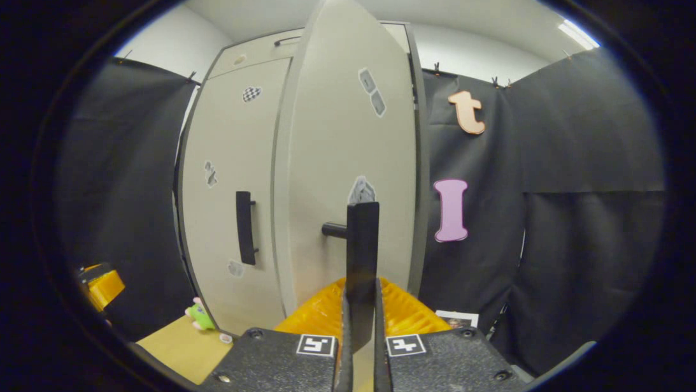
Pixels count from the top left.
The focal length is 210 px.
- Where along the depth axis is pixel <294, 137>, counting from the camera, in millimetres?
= 118
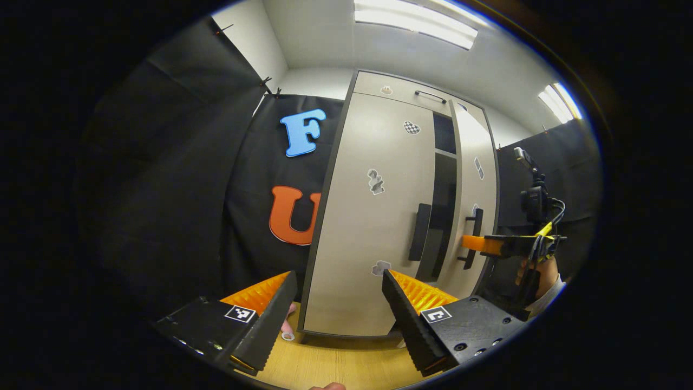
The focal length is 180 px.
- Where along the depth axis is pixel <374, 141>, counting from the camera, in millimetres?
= 384
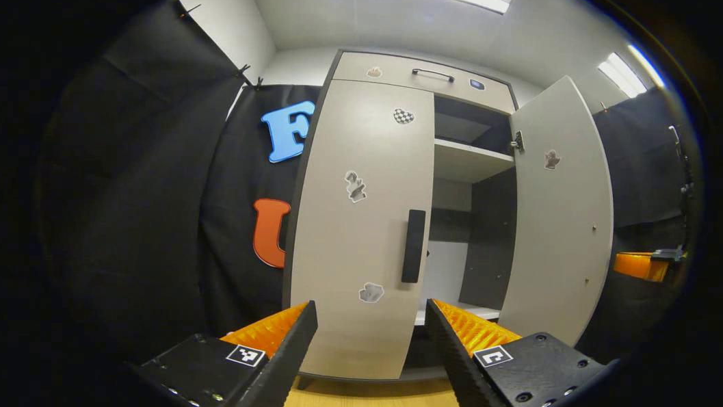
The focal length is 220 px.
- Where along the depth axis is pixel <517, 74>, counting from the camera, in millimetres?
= 1389
